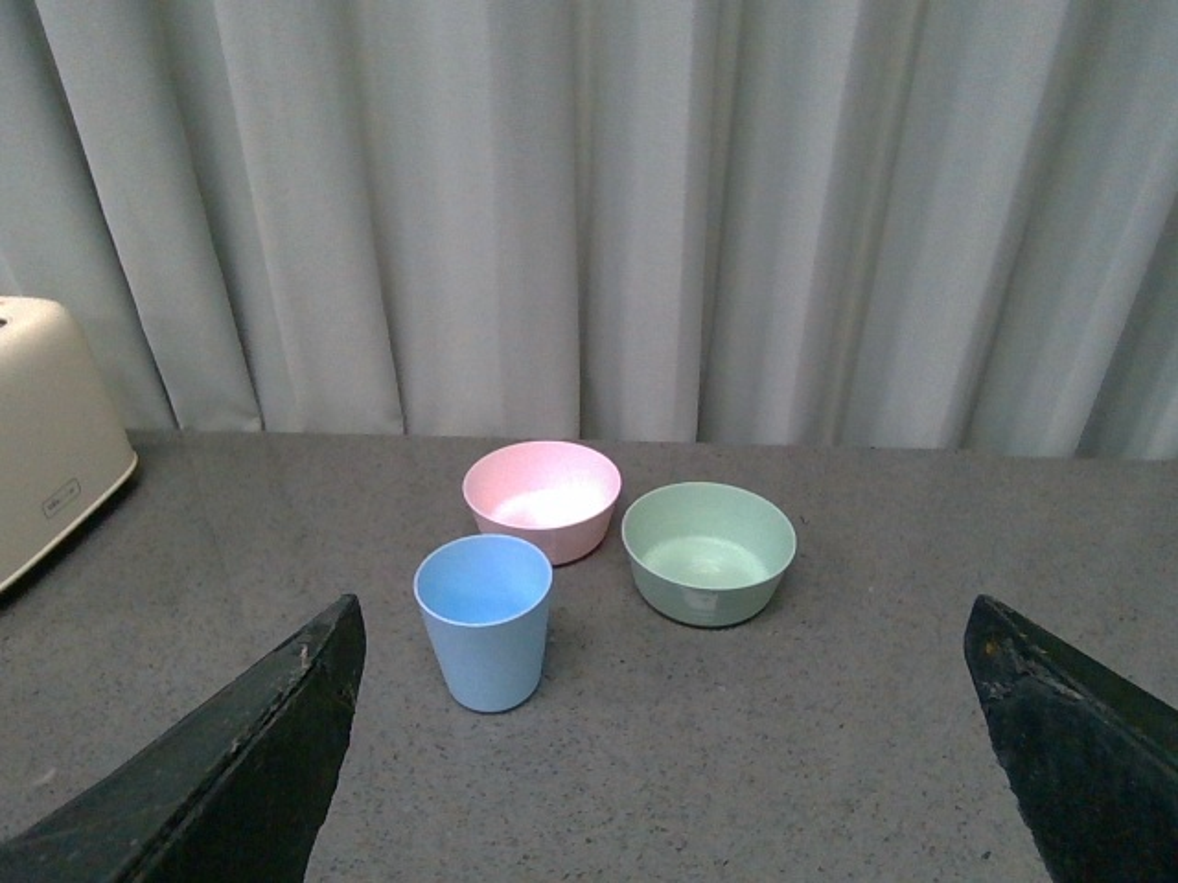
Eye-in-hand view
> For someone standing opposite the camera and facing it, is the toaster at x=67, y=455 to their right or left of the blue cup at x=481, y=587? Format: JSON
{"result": "right"}
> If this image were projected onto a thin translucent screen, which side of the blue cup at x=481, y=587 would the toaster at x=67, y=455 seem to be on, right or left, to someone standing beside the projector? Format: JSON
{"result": "left"}
